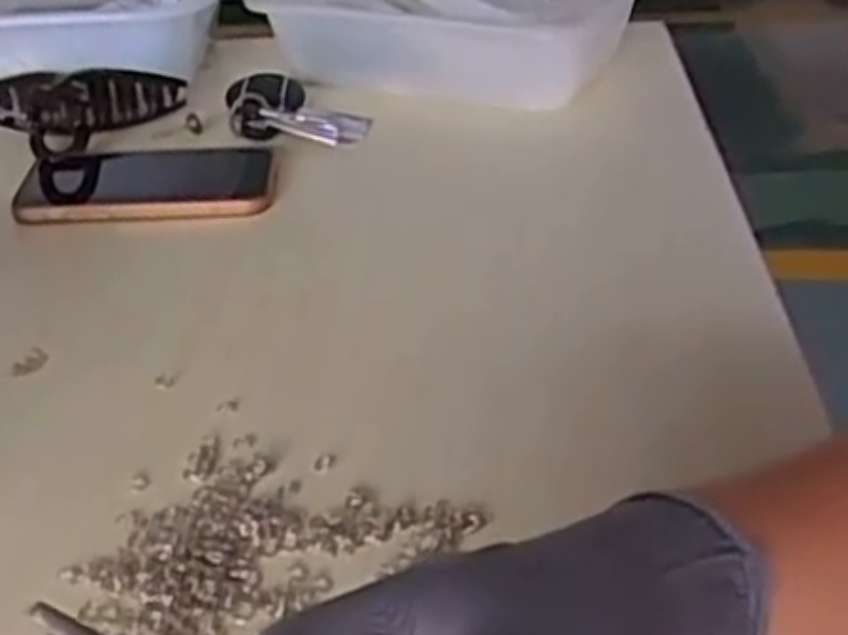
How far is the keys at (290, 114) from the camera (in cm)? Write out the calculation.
Edges: (226, 109), (371, 119)
Real size: about 9.1 cm
Apparent size = sqrt((371 - 226)^2 + (119 - 109)^2) = 145 px
Focal length: about 1150 px
Distance = focal length * real size / apparent size = 1150 * 9.1 / 145 = 72.2 cm
